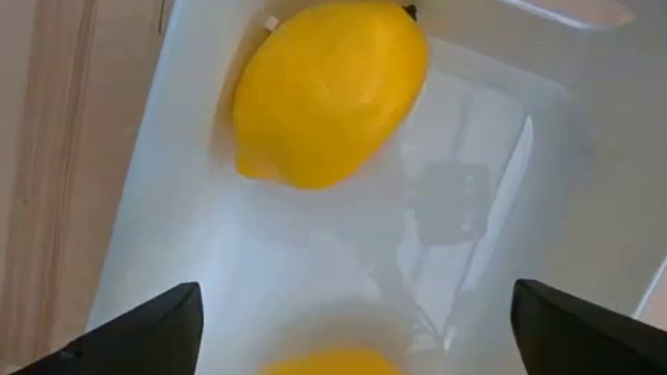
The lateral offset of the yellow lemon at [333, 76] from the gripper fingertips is 0.003 meters left.
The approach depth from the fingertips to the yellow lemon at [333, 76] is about 0.040 meters.
